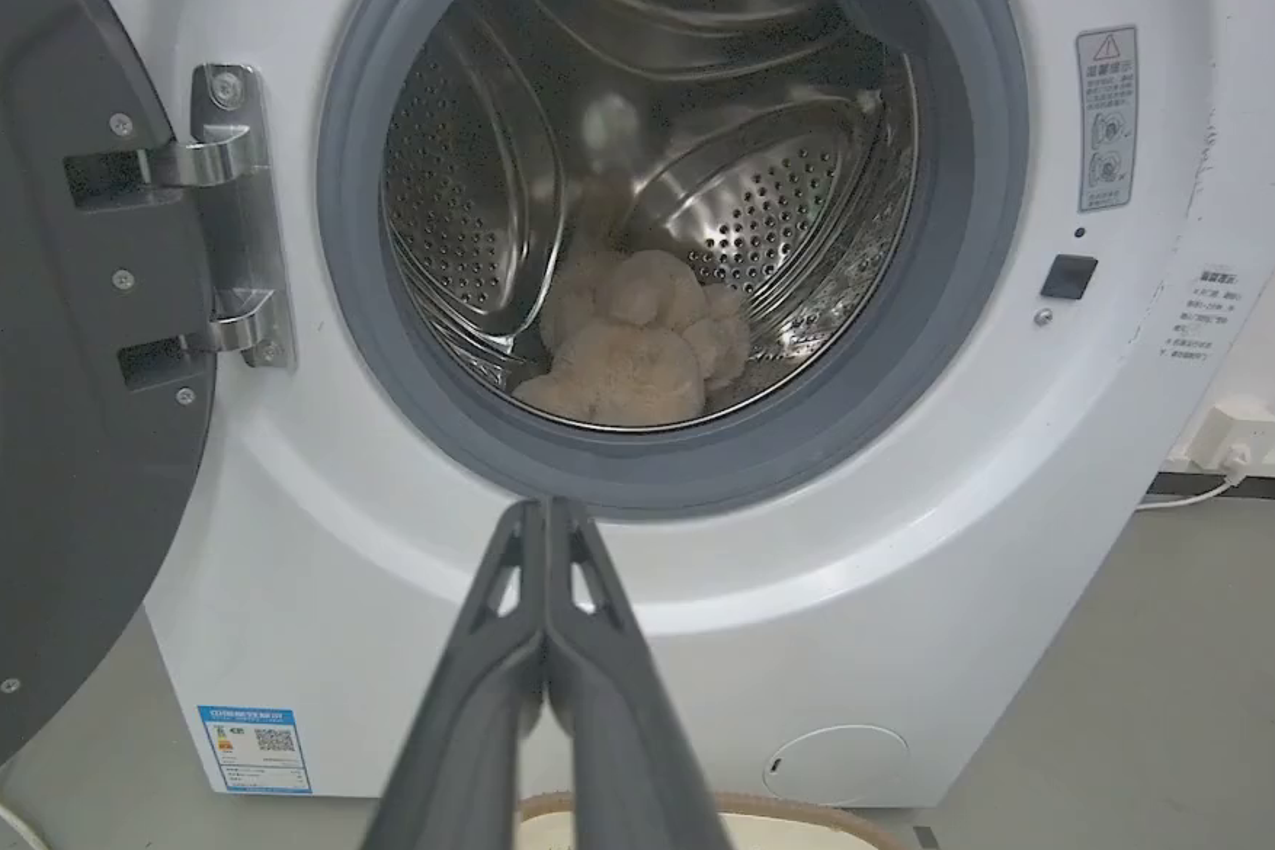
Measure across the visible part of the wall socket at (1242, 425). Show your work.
Physical span: about 11.8 cm
Edges: (1216, 469), (1257, 401)
Span in pixels = sqrt((1257 - 1216)^2 + (469 - 401)^2) = 79 px
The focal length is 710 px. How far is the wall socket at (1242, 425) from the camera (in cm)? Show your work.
Distance = focal length * physical span / span in pixels = 710 * 11.8 / 79 = 106.1 cm
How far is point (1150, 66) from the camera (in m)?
0.298
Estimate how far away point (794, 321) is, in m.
0.713
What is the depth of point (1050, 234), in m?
0.342
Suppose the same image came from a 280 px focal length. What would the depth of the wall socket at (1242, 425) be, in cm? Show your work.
Distance = focal length * physical span / span in pixels = 280 * 11.8 / 79 = 41.8 cm
